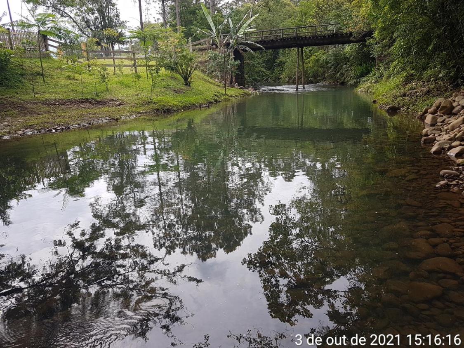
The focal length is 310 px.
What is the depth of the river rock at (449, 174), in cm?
499.2
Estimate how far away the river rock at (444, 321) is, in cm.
226.2
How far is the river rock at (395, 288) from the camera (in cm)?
265.0
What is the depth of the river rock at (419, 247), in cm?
312.7
